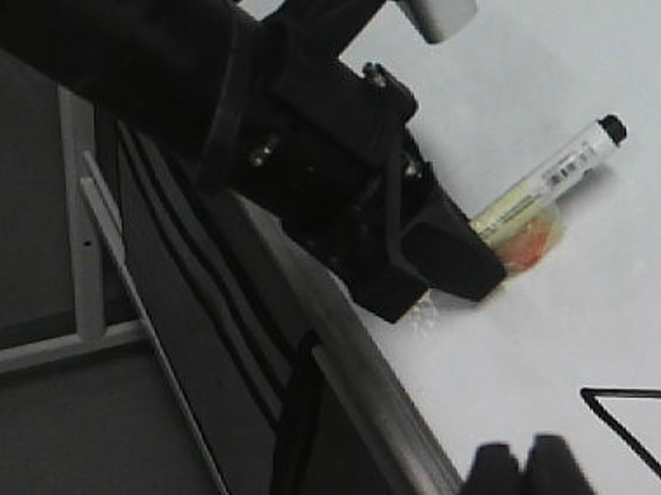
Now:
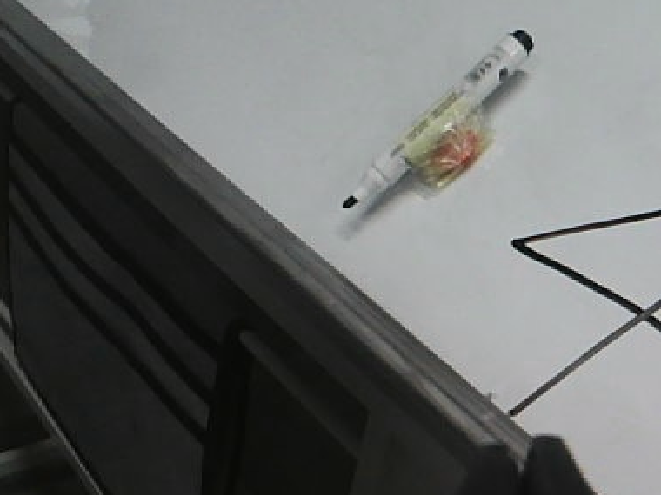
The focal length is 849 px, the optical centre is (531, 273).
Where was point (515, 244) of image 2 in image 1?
[584, 393]
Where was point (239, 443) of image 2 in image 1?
[308, 438]
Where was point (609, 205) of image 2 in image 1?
out of view
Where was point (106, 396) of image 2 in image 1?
[197, 344]
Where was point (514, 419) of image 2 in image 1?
out of view
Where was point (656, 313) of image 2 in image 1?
out of view
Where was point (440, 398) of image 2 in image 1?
out of view
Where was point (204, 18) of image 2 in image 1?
hidden
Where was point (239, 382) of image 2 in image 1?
[309, 390]
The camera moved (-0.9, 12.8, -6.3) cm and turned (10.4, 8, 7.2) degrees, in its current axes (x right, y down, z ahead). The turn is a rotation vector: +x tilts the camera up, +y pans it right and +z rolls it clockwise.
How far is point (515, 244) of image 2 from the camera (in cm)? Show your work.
Same point in image 1: (584, 393)
Lens distortion: small
Corrected for the turn = (584, 393) rotated by (-10.4, -8, -7.2) degrees = (490, 555)
Parallax in y = 555 - 244 = 311 px
Pixels from centre = 555 - 273 = 282 px
Depth = (focal length * move down - pixels from centre * move ahead) / parallax = (849 * 12.8 - 282 * (-6.3)) / 311 = (10867.2 - (-1776.6)) / 311 = 12643.8 / 311 = 40.7 cm
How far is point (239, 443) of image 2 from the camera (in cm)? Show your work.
Same point in image 1: (308, 438)
Lens distortion: small
Corrected for the turn = (308, 438) rotated by (-10.4, -8, -7.2) degrees = (194, 656)
Parallax in y = 656 - 443 = 213 px
Pixels from centre = 656 - 273 = 383 px
Depth = (focal length * move down - pixels from centre * move ahead) / parallax = (849 * 12.8 - 383 * (-6.3)) / 213 = (10867.2 - (-2412.9)) / 213 = 13280.1 / 213 = 62.3 cm
